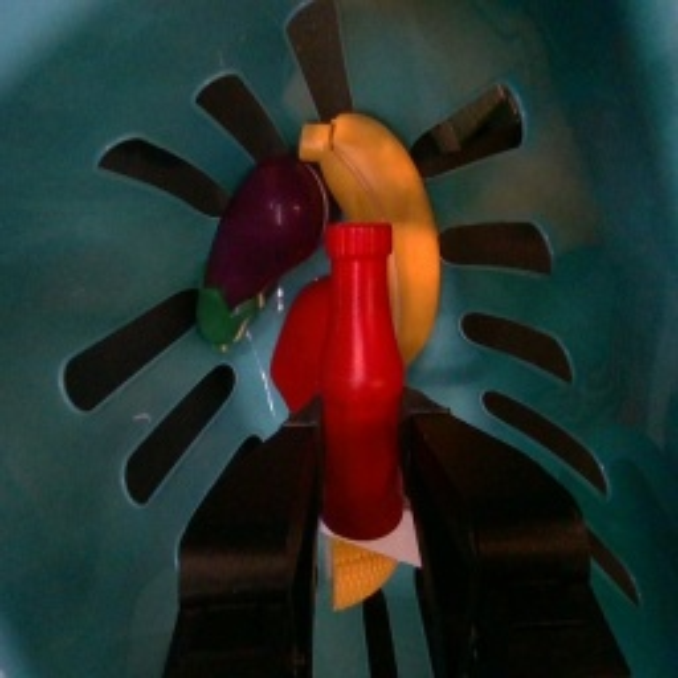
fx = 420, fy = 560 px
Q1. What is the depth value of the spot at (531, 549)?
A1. About 7.1 cm.

